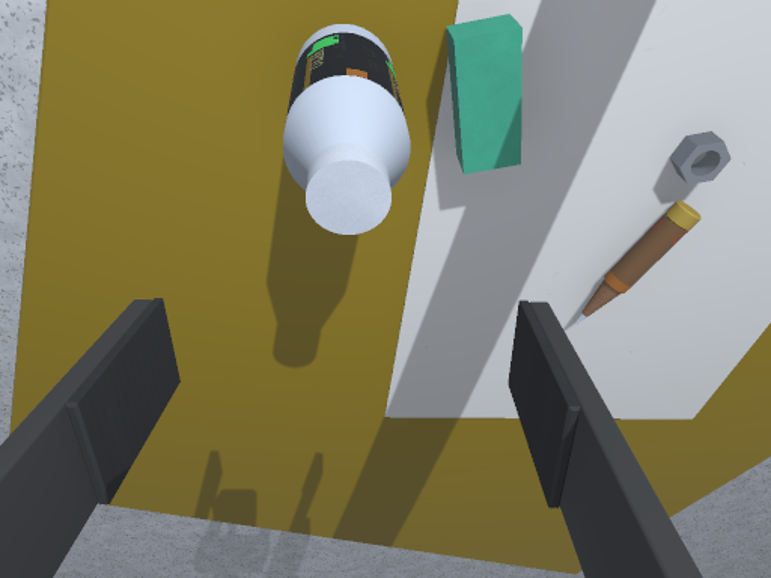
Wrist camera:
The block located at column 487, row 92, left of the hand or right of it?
Right, judging by the image.
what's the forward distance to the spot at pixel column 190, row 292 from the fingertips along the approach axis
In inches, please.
About 8.8 in, forward only.
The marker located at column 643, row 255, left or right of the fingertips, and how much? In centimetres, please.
Roughly 17.8 cm to the right for the marker located at column 643, row 255.
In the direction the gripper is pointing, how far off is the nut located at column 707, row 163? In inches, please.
8.6 in forward.
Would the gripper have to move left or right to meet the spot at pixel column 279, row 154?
Looks like left.
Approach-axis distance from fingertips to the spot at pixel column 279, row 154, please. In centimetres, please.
20.5 cm.
